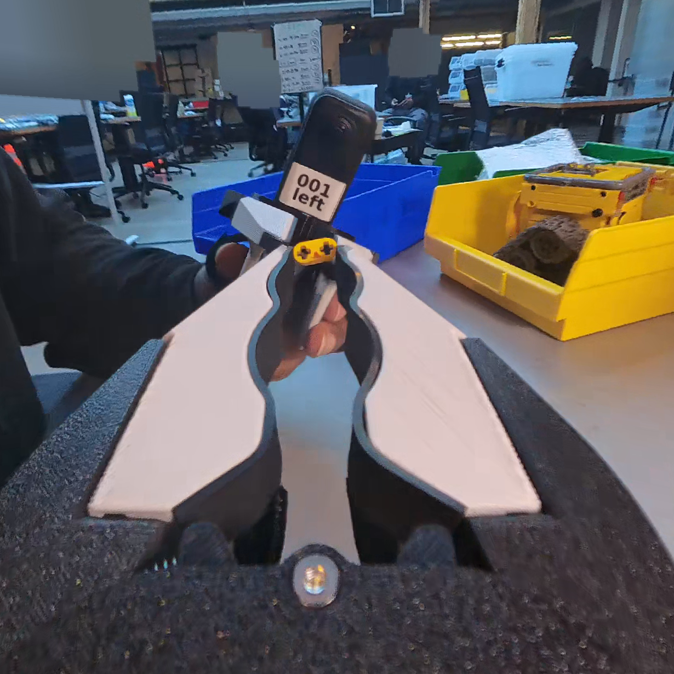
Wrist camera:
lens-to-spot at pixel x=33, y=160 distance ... 3.29 m
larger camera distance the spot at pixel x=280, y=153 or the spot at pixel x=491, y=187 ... The spot at pixel x=280, y=153
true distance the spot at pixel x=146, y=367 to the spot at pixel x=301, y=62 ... 2.42 m
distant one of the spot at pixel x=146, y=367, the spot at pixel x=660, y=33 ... The spot at pixel x=660, y=33
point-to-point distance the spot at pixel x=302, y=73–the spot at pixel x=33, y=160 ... 2.56 m
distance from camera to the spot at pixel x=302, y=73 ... 2.08 m
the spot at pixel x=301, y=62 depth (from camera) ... 2.07 m
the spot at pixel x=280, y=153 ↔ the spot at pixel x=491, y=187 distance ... 3.35 m
